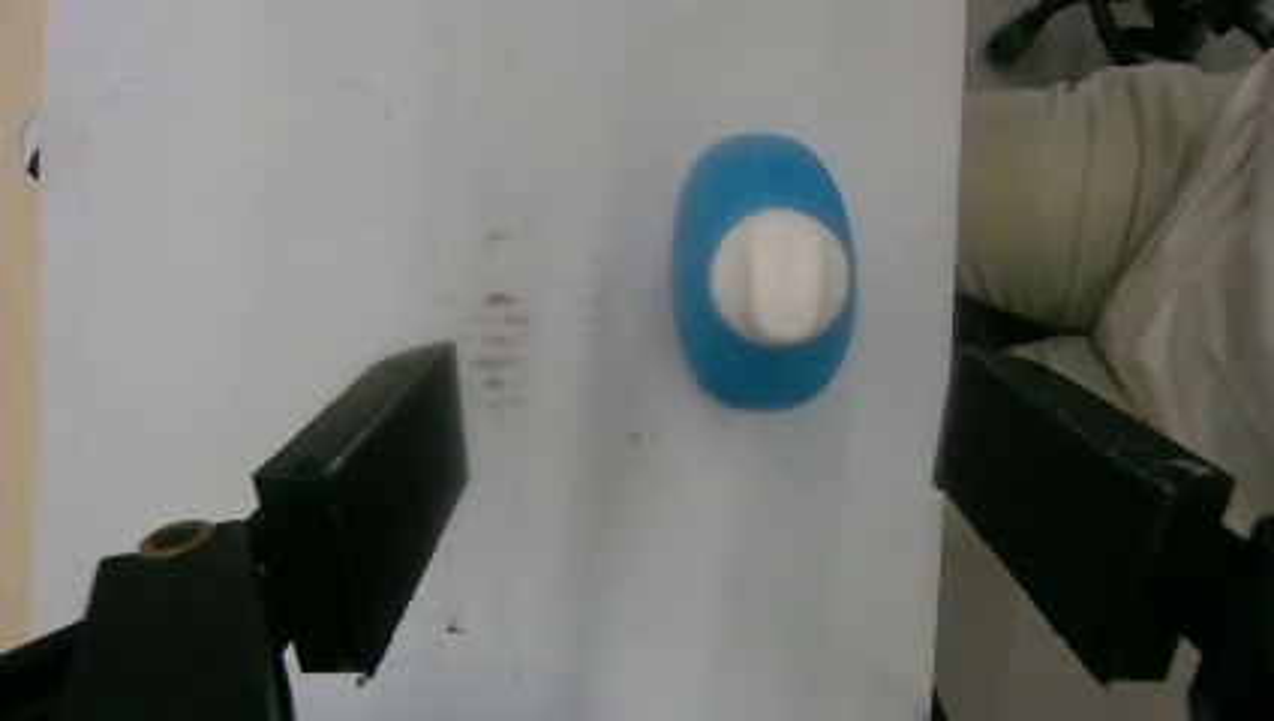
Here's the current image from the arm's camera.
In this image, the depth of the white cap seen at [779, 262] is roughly 15.0 cm.
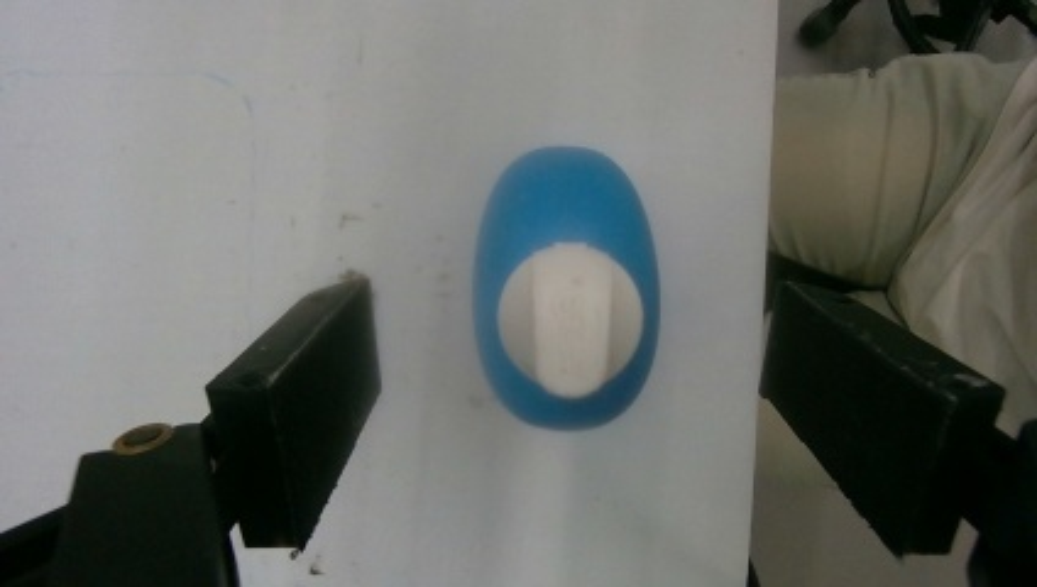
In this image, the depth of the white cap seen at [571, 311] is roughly 11.3 cm.
